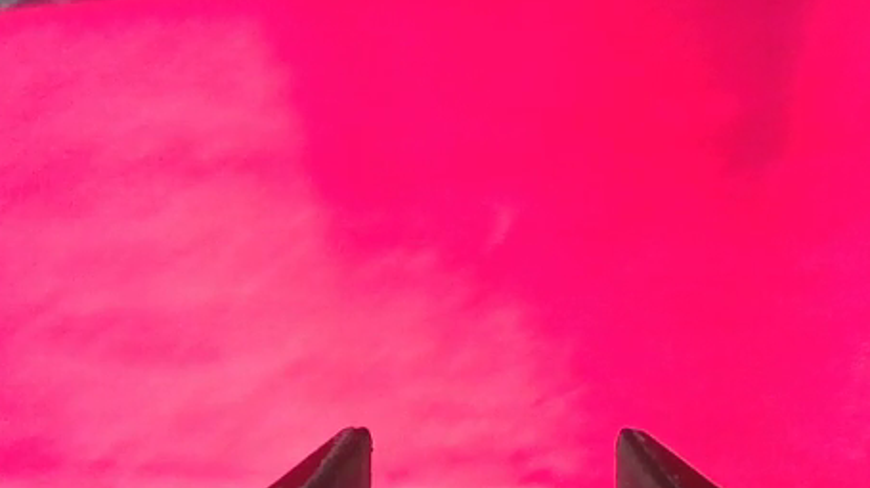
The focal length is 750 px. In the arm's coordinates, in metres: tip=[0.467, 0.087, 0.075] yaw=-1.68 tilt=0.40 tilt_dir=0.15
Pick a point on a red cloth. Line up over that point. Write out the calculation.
Red cloth: at (723, 175)
Going straight down, the gripper lands at: (517, 308)
Offset right in the image ≈ 0.050 m
Offset up in the image ≈ 0.039 m
Image right, in the arm's axes = (cos(yaw), sin(yaw)) = (cos(-1.68), sin(-1.68)) = (-0.109, -0.994)
Image up, in the arm's axes = (-sin(yaw), cos(yaw)) = (0.994, -0.109)
Move = offset right * image right + offset up * image up = 0.050 * (-0.109, -0.994) + 0.039 * (0.994, -0.109) = (0.033, -0.054) m
New position = tip + move = (0.467, 0.087) + (0.033, -0.054) = (0.500, 0.033) m
Length of the move = sqrt(0.033^2 + (-0.054)^2) = 0.063 m
Lined up to begin with (within 0.02 m)? 0.063 >= 0.02, so no
